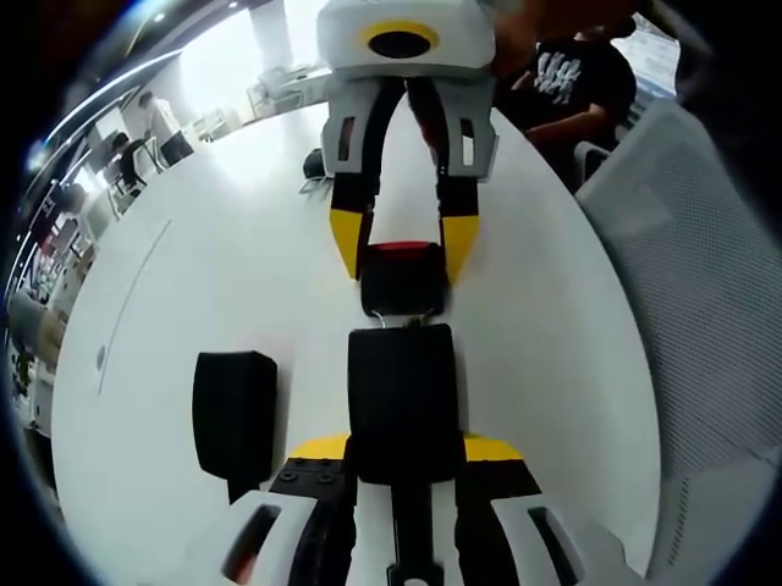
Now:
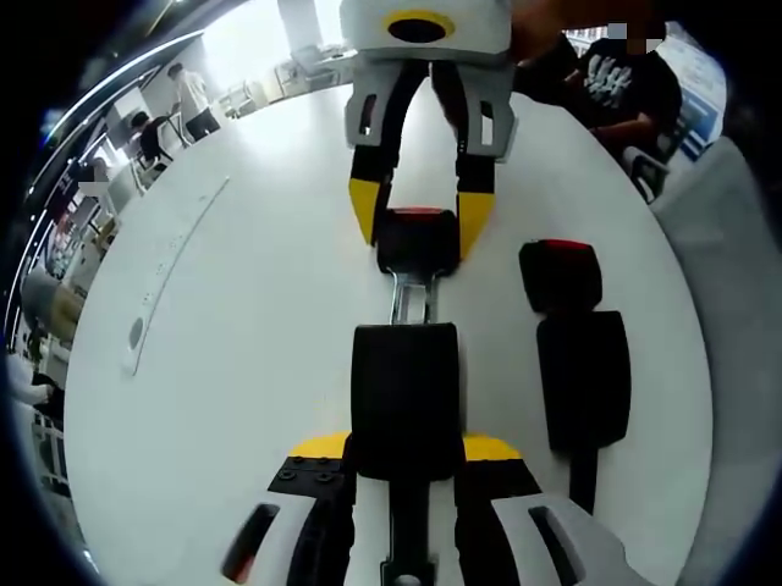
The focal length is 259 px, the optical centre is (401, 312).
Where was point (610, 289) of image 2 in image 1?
[471, 298]
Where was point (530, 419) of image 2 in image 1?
hidden
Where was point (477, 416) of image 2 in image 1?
[289, 431]
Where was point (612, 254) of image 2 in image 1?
[488, 256]
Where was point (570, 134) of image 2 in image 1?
hidden
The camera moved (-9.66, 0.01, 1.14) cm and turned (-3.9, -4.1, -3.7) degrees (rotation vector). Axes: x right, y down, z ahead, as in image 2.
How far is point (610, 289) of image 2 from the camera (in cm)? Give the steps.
In image 1: (471, 298)
Lens distortion: too large to triangulate
Depth ≈ 14.4 cm
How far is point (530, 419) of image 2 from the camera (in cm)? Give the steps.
In image 1: hidden, so can't triangulate
Depth ≈ 11.8 cm
